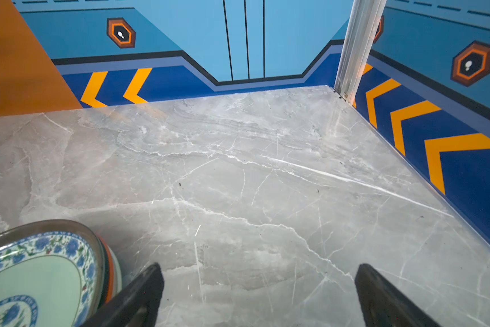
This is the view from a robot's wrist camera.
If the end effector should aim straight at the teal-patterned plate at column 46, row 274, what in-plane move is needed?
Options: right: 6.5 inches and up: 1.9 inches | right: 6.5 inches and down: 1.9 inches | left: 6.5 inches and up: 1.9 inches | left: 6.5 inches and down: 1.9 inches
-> left: 6.5 inches and down: 1.9 inches
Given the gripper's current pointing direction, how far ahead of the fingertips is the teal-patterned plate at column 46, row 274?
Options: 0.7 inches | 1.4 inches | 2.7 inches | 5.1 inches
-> 1.4 inches
